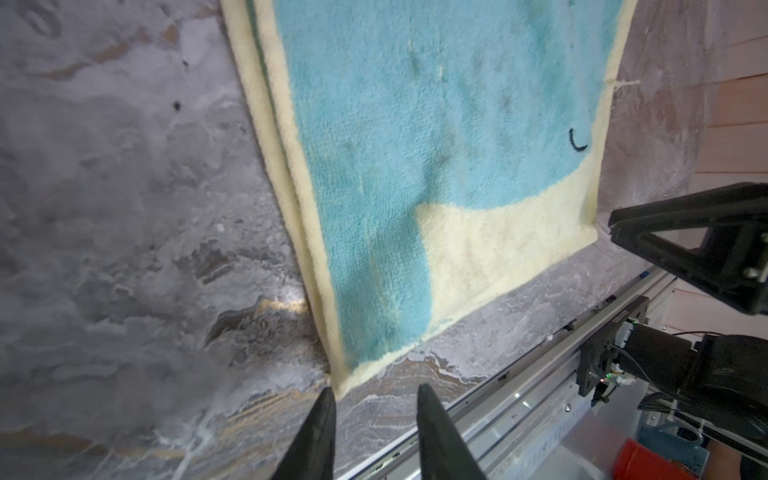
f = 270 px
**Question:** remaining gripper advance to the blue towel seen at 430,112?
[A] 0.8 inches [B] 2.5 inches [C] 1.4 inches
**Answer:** [B] 2.5 inches

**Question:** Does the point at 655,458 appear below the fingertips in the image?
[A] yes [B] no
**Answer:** [A] yes

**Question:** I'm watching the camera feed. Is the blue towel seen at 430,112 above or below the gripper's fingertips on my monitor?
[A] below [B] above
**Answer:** [B] above

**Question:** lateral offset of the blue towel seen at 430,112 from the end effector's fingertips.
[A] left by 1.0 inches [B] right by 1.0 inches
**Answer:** [B] right by 1.0 inches

